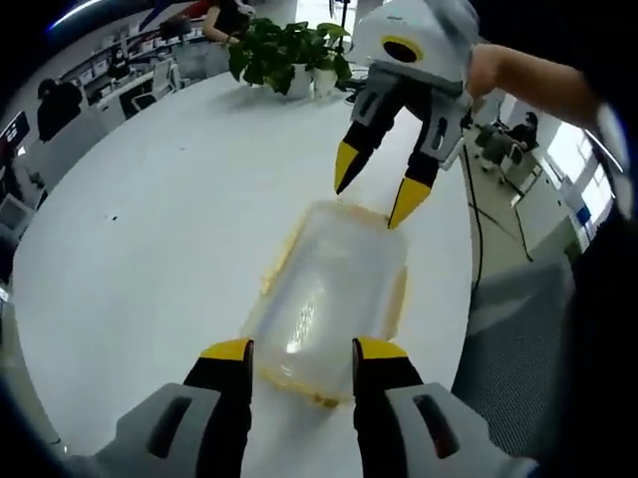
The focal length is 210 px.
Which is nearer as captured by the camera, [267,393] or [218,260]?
[267,393]

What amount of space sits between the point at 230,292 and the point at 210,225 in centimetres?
10.3

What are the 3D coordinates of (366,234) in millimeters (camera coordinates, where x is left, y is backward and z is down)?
(-73, -286, -9)

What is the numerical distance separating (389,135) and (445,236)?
1.011 ft

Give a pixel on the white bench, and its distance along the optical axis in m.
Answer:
[150,248], 0.237 m

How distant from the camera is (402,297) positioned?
240 millimetres

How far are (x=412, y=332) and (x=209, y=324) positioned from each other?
0.232 meters

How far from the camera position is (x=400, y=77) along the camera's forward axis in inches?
5.09

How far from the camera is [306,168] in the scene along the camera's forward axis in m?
0.350

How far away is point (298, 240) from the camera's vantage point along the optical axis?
269 mm

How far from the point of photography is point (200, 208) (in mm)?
282

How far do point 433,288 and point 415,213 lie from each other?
13.1cm

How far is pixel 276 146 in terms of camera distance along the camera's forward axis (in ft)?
1.252

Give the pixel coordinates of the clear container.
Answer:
[334,295]

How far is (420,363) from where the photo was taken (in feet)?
0.635

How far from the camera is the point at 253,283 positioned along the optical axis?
23.1cm

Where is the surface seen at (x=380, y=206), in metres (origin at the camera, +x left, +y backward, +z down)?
(-0.105, -0.319, -0.054)

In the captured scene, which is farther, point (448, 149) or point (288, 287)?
point (288, 287)

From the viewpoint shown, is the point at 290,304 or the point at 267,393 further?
the point at 290,304
